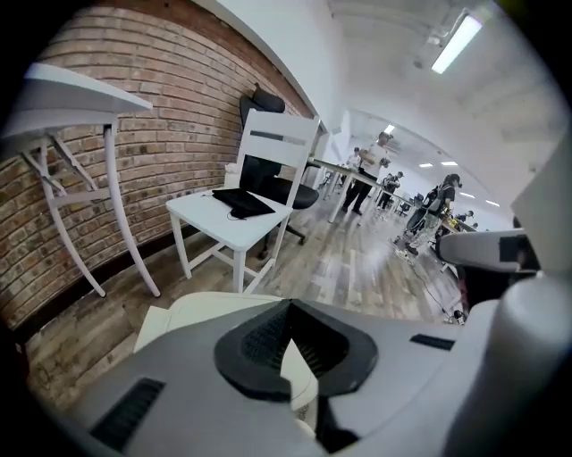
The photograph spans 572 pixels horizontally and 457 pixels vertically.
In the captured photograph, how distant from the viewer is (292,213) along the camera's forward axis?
1.714 meters

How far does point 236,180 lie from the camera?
23.53 inches

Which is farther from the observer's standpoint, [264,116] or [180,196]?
[180,196]

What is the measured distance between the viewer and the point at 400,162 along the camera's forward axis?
14.916 feet

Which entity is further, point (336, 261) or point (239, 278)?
point (336, 261)

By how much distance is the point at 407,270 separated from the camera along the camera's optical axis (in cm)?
127.0

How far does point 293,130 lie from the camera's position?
514 mm

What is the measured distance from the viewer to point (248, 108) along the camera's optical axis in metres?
0.681

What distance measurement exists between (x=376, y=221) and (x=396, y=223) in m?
1.467

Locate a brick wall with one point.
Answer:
(170, 142)

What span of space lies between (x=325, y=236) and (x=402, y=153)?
641.2 centimetres

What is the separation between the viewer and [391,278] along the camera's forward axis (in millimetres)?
1077

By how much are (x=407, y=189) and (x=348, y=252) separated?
5798 mm

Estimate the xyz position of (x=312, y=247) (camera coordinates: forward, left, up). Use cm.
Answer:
(118.1, -21.5, -14.9)

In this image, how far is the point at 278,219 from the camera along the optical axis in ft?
1.715

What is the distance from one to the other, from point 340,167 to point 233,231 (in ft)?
5.636

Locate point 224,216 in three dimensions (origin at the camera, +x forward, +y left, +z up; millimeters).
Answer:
(417, 208, 48)

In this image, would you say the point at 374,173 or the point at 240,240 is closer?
the point at 240,240
